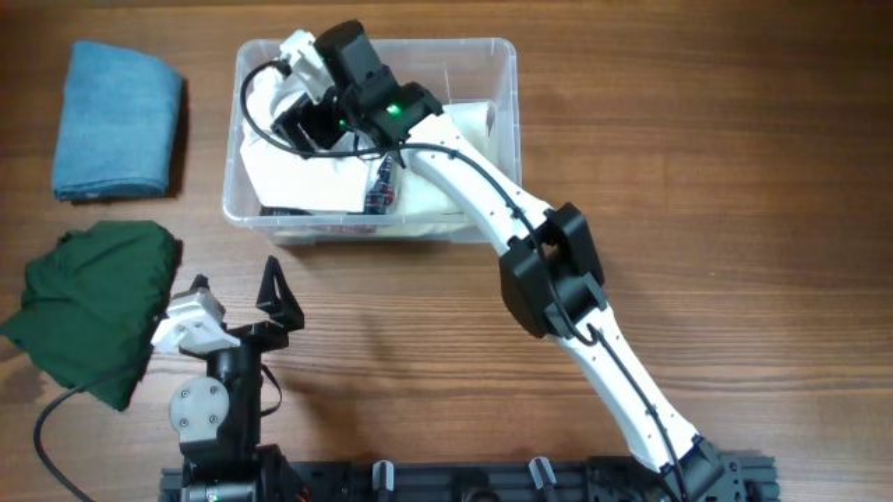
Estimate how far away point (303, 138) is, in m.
0.826
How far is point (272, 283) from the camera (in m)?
0.706
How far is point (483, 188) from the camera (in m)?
0.627
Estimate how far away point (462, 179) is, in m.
0.637
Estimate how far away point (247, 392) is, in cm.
67.4
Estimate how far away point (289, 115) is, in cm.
80.7
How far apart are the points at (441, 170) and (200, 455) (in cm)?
35.6
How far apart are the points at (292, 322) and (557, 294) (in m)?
0.298
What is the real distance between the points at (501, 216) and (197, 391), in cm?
33.0
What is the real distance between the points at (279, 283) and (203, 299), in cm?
10.3
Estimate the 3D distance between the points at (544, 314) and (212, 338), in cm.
35.6
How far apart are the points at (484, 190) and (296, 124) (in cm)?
31.5
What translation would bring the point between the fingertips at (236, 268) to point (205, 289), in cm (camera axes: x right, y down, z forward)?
-4.1, 2.6, 1.3
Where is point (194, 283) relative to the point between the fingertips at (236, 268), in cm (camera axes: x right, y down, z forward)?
-4.8, 1.8, -0.5
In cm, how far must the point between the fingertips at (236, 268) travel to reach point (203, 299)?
5.7
